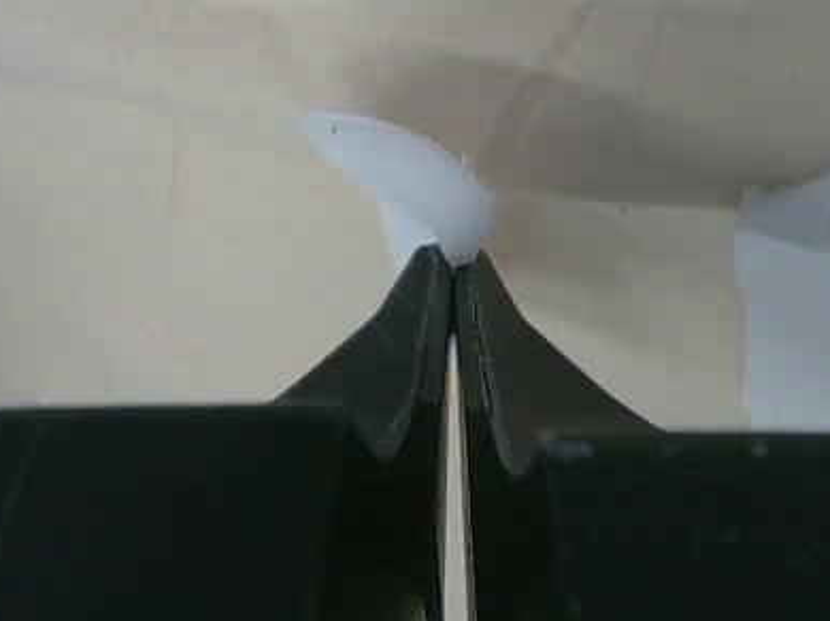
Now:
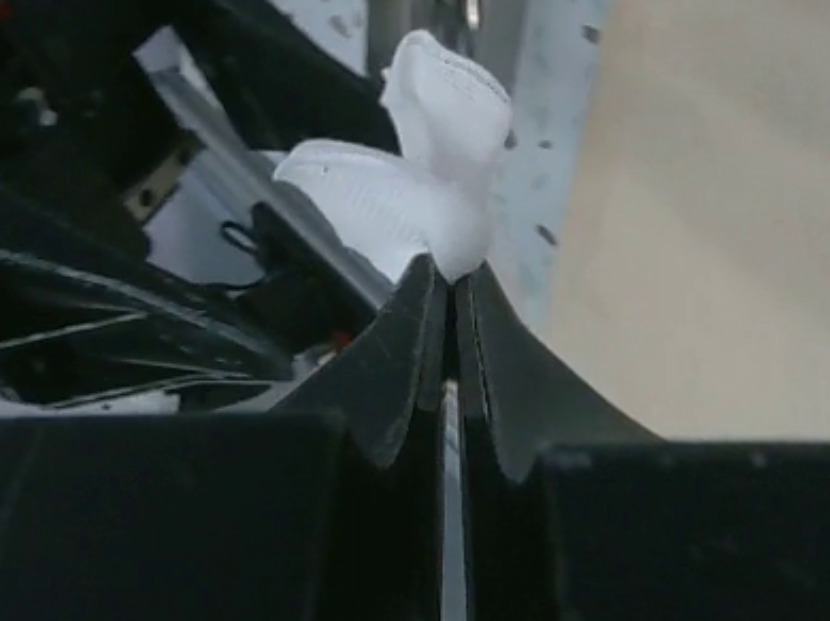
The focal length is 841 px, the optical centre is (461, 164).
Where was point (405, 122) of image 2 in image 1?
moved
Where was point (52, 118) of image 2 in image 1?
moved
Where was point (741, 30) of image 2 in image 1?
out of view
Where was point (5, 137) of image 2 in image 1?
moved
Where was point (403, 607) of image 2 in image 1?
on the gripper
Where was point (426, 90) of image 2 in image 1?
moved
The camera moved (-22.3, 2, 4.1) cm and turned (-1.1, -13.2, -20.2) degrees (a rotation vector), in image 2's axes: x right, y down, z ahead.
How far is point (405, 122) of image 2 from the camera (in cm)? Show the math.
Same point in image 1: it moved, so can't triangulate
Depth ≈ 15.0 cm
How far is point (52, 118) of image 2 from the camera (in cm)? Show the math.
Same point in image 1: it moved, so can't triangulate
Depth ≈ 23.3 cm
